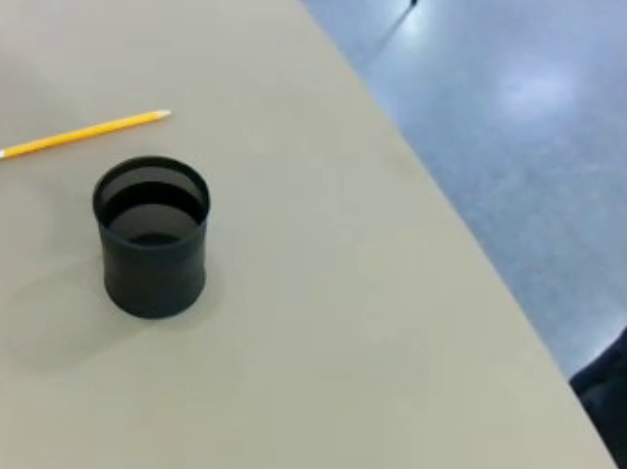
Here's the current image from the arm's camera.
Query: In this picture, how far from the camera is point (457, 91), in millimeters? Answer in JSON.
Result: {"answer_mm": 2263}
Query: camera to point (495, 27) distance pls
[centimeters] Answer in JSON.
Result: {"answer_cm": 256.2}
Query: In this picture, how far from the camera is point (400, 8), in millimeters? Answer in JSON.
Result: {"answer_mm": 2514}
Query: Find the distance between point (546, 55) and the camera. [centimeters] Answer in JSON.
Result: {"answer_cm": 251.8}
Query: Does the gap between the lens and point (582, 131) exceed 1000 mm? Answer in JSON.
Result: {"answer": true}
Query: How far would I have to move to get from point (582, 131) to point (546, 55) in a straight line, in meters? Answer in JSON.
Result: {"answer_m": 0.404}
